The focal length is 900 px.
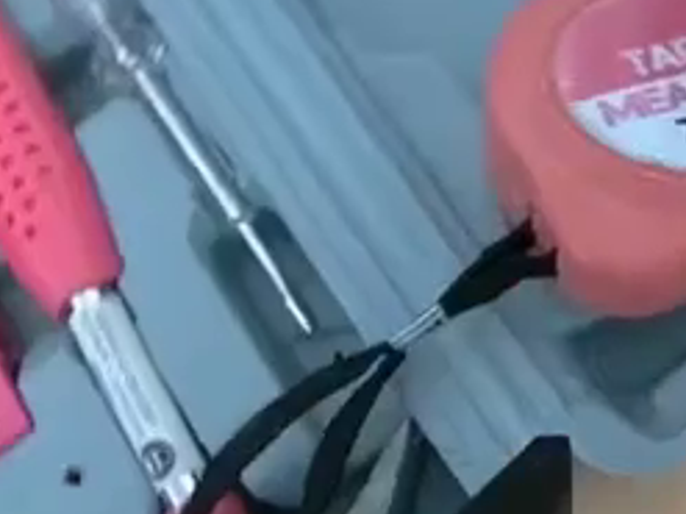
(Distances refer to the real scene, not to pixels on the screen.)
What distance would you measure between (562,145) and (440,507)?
2.53 inches

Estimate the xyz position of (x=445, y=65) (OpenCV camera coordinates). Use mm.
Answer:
(20, -37, 177)

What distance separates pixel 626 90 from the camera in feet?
0.43

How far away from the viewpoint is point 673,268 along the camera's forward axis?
124mm

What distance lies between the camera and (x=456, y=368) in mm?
144

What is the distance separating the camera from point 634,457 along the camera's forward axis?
0.13 meters

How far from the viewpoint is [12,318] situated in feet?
0.62

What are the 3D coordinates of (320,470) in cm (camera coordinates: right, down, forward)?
(-0.3, 3.5, 15.0)

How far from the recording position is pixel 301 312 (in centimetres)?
16.6

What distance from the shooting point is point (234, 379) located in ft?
0.54

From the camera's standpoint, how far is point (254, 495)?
0.518 feet

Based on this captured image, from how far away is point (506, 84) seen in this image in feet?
0.45

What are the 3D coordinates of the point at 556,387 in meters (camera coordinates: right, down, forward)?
(0.034, 0.021, 0.140)
